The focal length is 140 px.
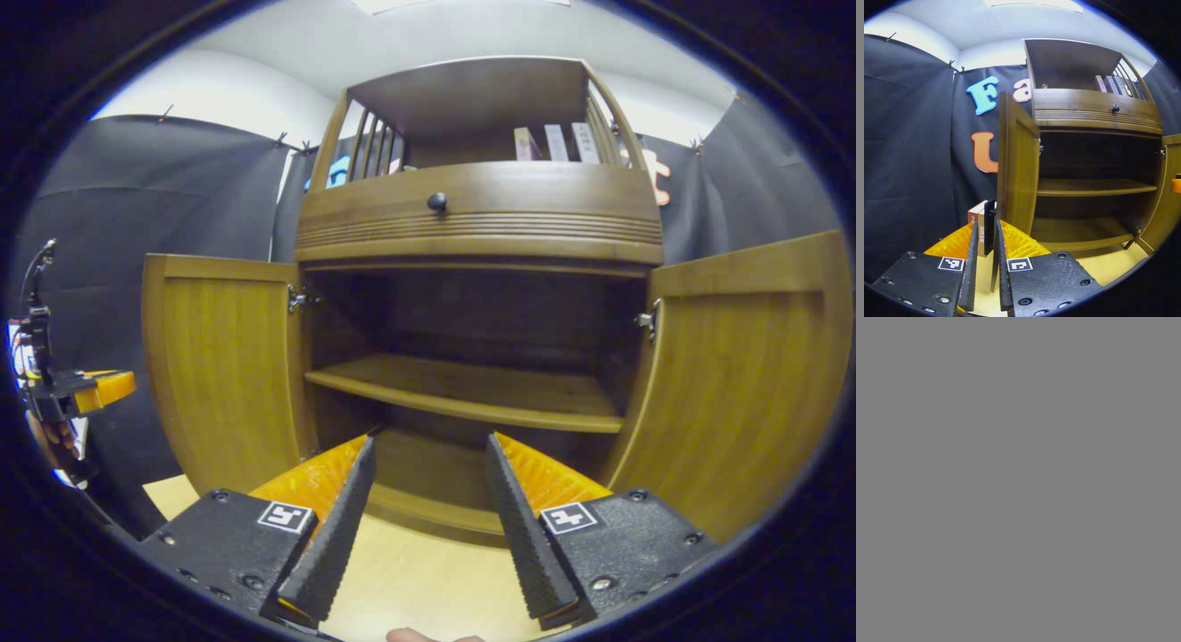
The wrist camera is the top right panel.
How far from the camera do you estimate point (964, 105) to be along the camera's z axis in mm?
877

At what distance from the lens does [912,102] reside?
534 mm

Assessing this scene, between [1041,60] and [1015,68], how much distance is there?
1.214ft

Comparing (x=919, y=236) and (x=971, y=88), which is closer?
(x=919, y=236)

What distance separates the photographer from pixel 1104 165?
665mm

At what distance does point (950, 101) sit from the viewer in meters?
0.805

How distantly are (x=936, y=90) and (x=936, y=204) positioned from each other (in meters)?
0.829

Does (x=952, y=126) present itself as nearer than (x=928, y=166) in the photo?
No

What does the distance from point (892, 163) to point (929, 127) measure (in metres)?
0.324

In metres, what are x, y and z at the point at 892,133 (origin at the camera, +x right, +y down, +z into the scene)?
(-0.607, -0.146, 0.447)

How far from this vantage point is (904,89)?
0.465 meters

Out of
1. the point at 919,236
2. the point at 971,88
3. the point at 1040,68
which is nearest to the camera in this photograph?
the point at 919,236

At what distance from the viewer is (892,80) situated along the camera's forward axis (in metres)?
0.381

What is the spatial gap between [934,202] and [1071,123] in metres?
0.830

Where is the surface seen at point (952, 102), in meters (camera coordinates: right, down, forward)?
(-0.481, -0.463, 0.844)

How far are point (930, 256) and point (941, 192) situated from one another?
829mm

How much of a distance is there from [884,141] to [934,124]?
1.117 feet

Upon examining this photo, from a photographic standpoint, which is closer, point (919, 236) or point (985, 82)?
point (919, 236)

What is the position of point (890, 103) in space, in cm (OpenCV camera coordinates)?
(-62.4, -32.1, 41.1)

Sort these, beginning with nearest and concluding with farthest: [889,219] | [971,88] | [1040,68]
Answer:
[889,219] < [1040,68] < [971,88]

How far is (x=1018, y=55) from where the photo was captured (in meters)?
0.928

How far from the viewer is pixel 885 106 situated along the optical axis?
387mm

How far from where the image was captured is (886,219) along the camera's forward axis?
374 mm
